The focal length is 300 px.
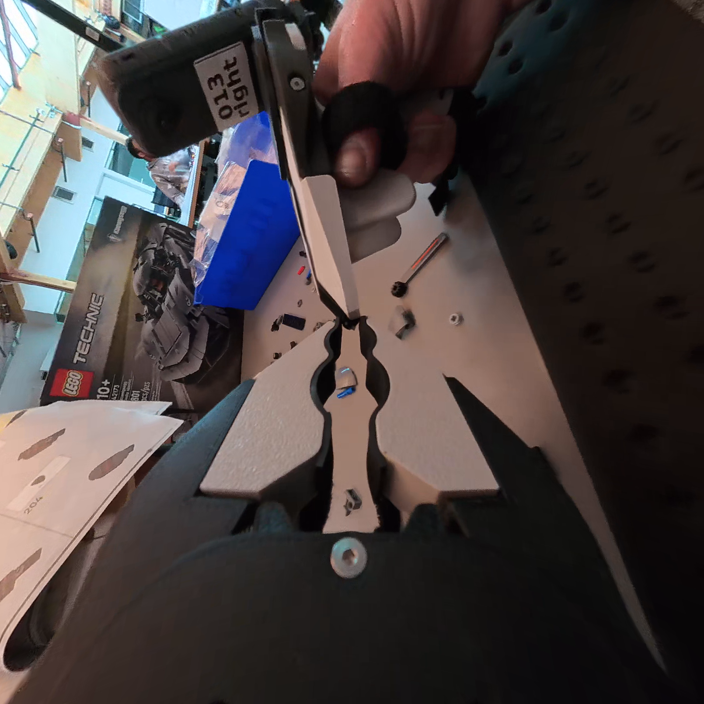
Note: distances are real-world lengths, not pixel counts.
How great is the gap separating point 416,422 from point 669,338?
10.6 centimetres

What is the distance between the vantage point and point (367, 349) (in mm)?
118

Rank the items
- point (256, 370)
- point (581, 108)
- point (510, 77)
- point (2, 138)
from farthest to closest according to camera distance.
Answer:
1. point (2, 138)
2. point (256, 370)
3. point (510, 77)
4. point (581, 108)

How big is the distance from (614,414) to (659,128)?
11.8 cm

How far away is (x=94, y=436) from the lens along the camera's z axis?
0.331 meters

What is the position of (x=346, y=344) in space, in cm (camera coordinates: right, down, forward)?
(-0.6, -0.7, 30.8)

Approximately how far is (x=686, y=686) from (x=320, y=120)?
0.250m

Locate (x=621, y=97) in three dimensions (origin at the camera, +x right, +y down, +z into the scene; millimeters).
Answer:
(121, -114, 134)

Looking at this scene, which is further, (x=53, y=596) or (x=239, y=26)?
(x=53, y=596)

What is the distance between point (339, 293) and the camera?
139 mm

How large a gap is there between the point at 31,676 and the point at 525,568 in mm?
73

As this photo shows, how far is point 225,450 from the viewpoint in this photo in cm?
7.1

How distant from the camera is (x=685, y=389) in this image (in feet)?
0.339

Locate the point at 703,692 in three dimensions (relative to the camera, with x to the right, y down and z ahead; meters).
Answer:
(0.109, 0.105, 0.092)

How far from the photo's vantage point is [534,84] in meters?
0.168

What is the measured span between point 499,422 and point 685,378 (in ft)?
0.267

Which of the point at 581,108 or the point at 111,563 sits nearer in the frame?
the point at 111,563

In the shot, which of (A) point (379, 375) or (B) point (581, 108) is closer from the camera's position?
(A) point (379, 375)

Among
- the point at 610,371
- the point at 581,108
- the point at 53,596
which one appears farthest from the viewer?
the point at 53,596

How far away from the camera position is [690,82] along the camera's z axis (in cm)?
11.6

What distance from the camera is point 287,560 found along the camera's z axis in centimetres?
4.9

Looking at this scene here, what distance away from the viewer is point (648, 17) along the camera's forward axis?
5.17 inches

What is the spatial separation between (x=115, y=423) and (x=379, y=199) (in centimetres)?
38.8
